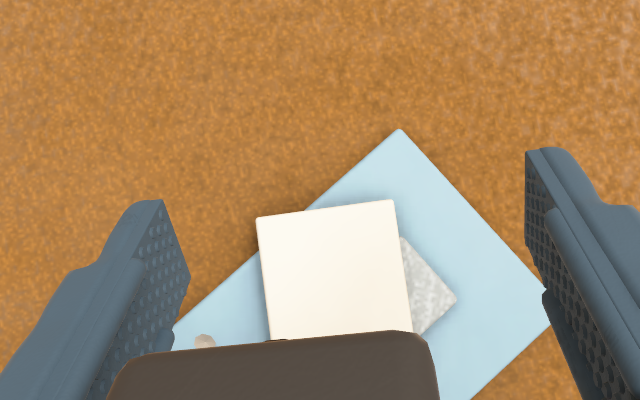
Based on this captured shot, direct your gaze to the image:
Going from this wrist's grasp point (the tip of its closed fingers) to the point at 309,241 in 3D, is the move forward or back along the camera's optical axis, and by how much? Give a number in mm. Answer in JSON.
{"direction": "forward", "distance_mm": 67}

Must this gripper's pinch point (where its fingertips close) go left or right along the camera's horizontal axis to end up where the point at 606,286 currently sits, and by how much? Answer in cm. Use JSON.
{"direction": "right", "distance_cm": 4.3}

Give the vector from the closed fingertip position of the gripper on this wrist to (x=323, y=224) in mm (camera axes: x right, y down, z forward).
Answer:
(-5, 4, 68)

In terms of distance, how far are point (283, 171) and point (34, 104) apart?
0.11 meters

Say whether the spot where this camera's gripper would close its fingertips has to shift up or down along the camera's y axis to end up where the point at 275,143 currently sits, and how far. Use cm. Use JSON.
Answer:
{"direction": "up", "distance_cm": 2.9}

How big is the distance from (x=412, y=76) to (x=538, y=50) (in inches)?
2.15

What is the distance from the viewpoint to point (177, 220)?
23.7cm

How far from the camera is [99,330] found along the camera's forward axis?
11.4cm

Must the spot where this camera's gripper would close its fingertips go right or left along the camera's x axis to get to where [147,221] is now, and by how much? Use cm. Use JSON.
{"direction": "left", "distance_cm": 5.1}

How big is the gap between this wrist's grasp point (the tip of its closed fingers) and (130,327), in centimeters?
6.2

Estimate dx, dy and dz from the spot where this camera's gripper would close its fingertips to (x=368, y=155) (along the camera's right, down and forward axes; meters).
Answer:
(0.013, -0.023, 0.079)

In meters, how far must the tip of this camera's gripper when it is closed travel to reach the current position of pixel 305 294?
0.07

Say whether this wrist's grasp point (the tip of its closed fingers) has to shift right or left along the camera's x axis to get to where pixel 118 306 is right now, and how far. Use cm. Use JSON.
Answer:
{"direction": "left", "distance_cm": 4.9}

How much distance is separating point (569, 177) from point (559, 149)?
14mm

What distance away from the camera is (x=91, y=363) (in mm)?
108

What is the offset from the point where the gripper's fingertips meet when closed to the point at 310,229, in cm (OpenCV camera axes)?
(-1.0, 0.6, 6.7)

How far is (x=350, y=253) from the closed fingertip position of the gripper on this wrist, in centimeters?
6.9

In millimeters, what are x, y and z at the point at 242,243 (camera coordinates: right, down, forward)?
(-32, 18, 236)

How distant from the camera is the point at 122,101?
0.793ft

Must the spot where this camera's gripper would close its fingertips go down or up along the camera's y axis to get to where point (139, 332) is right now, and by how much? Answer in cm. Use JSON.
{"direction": "down", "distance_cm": 2.6}
